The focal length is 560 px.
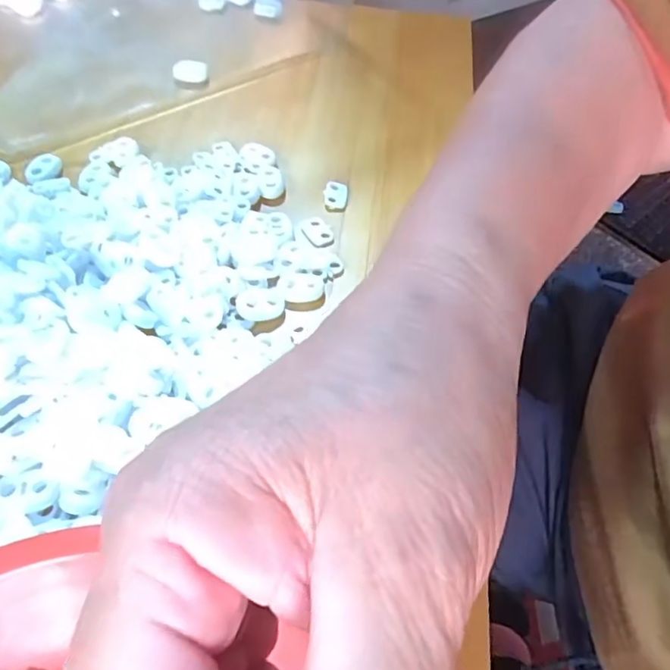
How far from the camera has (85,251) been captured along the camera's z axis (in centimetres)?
25.5

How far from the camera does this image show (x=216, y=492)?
0.086m

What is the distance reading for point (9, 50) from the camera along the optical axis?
0.374 m

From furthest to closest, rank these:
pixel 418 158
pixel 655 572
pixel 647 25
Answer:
pixel 418 158, pixel 655 572, pixel 647 25

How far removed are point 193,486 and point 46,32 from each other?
433 millimetres

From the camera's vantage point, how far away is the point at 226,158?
0.317 m

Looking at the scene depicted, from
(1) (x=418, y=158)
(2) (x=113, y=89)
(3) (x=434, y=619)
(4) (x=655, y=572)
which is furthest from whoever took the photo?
(2) (x=113, y=89)

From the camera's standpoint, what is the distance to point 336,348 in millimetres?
104

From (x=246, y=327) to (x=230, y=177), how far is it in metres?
0.101

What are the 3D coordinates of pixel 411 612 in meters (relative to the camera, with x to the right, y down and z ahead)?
(0.011, 0.040, 0.081)

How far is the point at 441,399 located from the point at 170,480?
0.047m

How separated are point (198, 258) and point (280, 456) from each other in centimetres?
19.0

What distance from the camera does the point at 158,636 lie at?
0.080m

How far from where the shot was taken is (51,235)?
0.256 m

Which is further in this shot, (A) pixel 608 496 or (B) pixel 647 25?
(A) pixel 608 496

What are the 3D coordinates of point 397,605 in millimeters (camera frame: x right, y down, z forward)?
(9, 39, 81)

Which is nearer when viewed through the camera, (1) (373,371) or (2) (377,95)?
(1) (373,371)

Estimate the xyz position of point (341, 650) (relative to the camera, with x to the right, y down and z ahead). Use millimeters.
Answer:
(1, 44, 78)

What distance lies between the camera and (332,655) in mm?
78

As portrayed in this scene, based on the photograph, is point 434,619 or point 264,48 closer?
point 434,619

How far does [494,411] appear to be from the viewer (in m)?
0.105

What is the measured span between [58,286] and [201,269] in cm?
6.0

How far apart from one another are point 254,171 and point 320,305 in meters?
0.098
